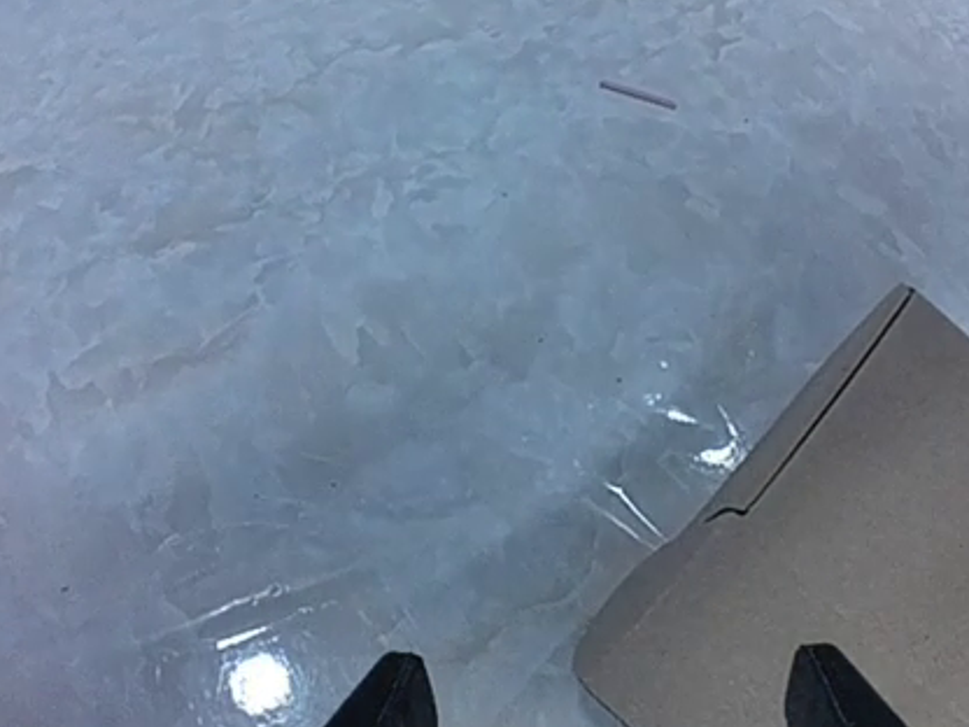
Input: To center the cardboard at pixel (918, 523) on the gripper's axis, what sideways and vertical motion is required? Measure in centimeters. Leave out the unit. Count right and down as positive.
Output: 8.6, 6.3
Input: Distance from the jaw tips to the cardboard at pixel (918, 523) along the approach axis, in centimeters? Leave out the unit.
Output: 9.3
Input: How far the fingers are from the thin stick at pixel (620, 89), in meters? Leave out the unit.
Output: 0.300
